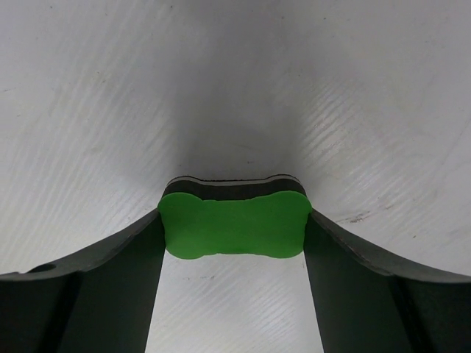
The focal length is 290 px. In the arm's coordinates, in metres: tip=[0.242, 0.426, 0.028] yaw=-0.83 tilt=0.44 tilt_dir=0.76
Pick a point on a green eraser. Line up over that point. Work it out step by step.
Green eraser: pixel (257, 217)
Spot straight below the gripper: (233, 214)
Offset right in the image ≈ 0.012 m
Offset up in the image ≈ 0.004 m
Image right, in the arm's axes = (cos(yaw), sin(yaw)) = (cos(-0.83), sin(-0.83)) = (0.675, -0.738)
Image up, in the arm's axes = (-sin(yaw), cos(yaw)) = (0.738, 0.675)
Move = offset right × image right + offset up × image up = 0.012 × (0.675, -0.738) + 0.004 × (0.738, 0.675) = (0.011, -0.006) m
Goal = tip + move = (0.242, 0.426) + (0.011, -0.006) = (0.253, 0.420) m
Distance to move = √(0.011² + (-0.006)²) = 0.013 m
Already lined up (within 0.02 m)? 0.013 < 0.02, so yes
